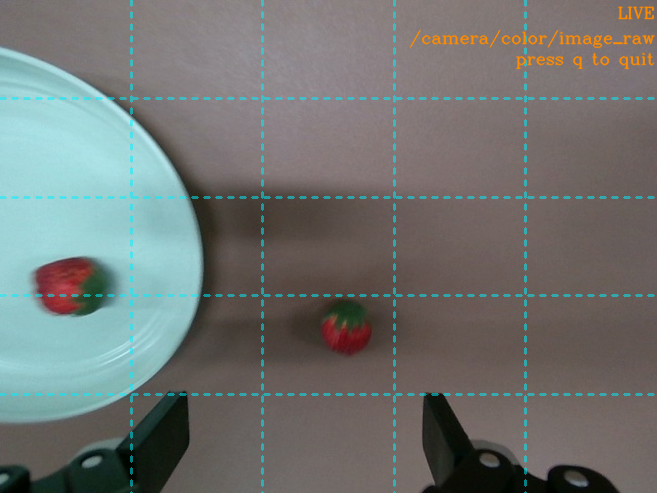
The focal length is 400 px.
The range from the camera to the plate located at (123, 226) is 23 cm.
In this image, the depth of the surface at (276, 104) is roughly 22 cm.
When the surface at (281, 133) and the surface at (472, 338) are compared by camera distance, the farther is the surface at (472, 338).
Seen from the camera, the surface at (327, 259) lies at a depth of 25 cm.
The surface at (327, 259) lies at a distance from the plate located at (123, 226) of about 12 cm.
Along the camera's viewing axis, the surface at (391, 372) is 28 cm out.
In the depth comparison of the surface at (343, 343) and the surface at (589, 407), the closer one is the surface at (343, 343).
